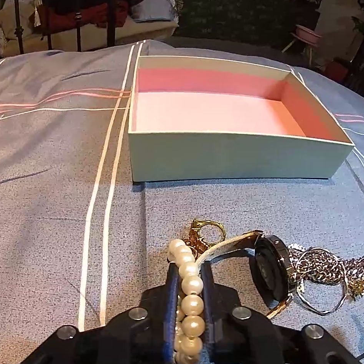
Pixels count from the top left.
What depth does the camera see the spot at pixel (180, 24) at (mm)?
Roughly 1947mm

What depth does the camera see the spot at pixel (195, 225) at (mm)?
Roughly 155mm

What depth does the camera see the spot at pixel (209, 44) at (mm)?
Roughly 1983mm

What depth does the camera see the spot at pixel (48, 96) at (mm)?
Roughly 269mm

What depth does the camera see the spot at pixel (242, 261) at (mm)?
Roughly 144mm

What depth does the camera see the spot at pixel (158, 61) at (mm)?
Roughly 246mm

